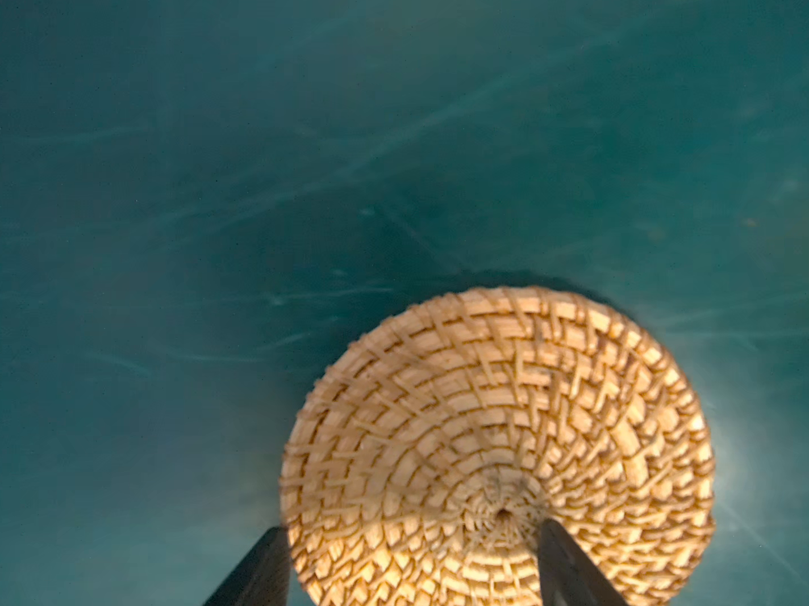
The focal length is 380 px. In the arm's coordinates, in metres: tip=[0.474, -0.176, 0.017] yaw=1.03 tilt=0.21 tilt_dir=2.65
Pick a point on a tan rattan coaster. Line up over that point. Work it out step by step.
Tan rattan coaster: at (509, 407)
Where the gripper would land: (410, 525)
Offset right in the picture ≈ 0.025 m
Offset up in the picture ≈ 0.031 m
Picture right, in the arm's axes = (cos(yaw), sin(yaw)) = (cos(1.03), sin(1.03)) = (0.515, 0.857)
Picture up, in the arm's axes = (-sin(yaw), cos(yaw)) = (-0.857, 0.515)
Move = offset right * picture right + offset up * picture up = 0.025 * (0.515, 0.857) + 0.031 * (-0.857, 0.515) = (-0.014, 0.037) m
Goal = tip + move = (0.474, -0.176) + (-0.014, 0.037) = (0.460, -0.139) m
Length of the move = sqrt((-0.014)^2 + 0.037^2) = 0.040 m
Lined up already (within 0.02 m)? 0.040 >= 0.02, so no
